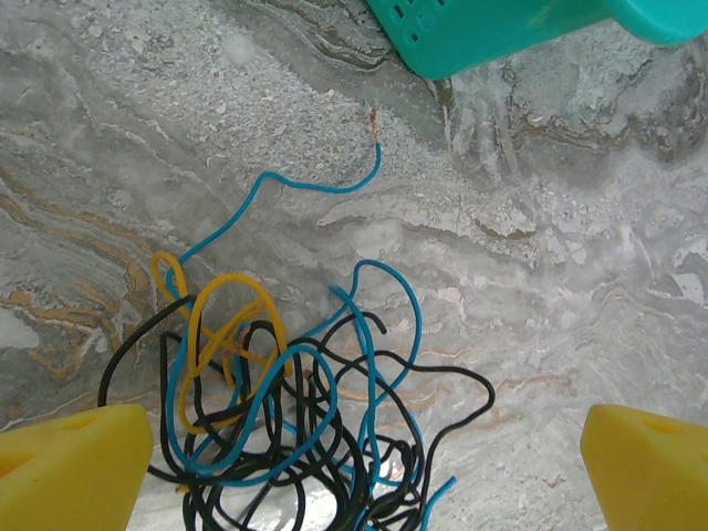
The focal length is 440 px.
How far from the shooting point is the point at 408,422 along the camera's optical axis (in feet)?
0.59

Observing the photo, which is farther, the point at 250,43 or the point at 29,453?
the point at 250,43

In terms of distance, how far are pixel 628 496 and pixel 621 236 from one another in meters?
0.22

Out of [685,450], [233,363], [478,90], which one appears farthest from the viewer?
[478,90]

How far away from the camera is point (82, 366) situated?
132mm

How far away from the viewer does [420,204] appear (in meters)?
0.20

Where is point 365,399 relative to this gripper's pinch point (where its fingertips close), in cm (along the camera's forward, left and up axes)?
(7.9, -0.1, -1.8)

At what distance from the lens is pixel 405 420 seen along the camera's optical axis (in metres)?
0.18

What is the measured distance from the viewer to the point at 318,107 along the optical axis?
17.8 cm

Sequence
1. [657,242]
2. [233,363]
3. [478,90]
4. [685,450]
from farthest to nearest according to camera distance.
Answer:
1. [657,242]
2. [478,90]
3. [233,363]
4. [685,450]

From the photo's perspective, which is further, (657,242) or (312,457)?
(657,242)

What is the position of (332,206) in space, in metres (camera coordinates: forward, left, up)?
(0.176, 0.011, 0.024)

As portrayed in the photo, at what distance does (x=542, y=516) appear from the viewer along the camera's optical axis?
0.20 metres

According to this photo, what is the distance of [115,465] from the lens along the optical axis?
8.2cm

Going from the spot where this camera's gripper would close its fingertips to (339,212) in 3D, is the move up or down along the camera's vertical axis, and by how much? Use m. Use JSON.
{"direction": "up", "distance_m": 0.057}

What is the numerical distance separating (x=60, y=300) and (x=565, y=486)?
233 mm

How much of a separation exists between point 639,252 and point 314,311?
0.21m

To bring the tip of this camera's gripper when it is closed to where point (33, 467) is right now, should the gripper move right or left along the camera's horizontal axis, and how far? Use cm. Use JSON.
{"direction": "left", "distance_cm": 5.1}

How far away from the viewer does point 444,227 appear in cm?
19.9

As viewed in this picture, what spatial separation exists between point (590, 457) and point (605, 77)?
259 mm

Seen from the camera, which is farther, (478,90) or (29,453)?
(478,90)

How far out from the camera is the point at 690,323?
0.28 m

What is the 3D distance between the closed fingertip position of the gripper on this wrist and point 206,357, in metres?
0.08

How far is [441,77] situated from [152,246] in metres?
0.14

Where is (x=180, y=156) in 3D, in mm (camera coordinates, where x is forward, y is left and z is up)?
(152, 63, 39)

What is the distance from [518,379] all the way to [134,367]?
0.17 m

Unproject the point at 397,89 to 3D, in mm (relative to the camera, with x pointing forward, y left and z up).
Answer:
(197, -17, 80)
